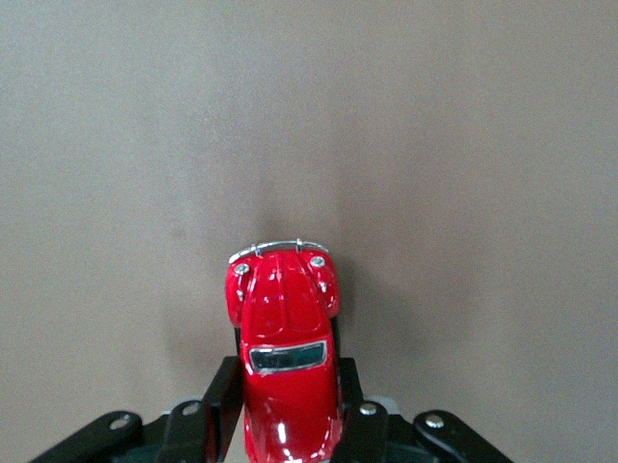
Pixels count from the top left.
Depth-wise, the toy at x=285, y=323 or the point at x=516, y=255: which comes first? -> toy at x=285, y=323
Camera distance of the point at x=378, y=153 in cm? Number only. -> 16.3
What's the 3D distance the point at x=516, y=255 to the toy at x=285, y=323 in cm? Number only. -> 11.2
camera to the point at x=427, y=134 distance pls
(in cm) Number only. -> 16.3
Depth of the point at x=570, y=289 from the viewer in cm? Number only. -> 17.7
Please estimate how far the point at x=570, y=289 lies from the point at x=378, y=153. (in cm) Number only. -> 11.3
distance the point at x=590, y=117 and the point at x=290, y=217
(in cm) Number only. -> 14.2
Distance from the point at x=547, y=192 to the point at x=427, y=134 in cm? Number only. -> 6.3
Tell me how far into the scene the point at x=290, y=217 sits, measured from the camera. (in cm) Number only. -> 16.5
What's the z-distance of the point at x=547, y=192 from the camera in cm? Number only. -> 17.0
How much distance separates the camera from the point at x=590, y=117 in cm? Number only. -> 16.6
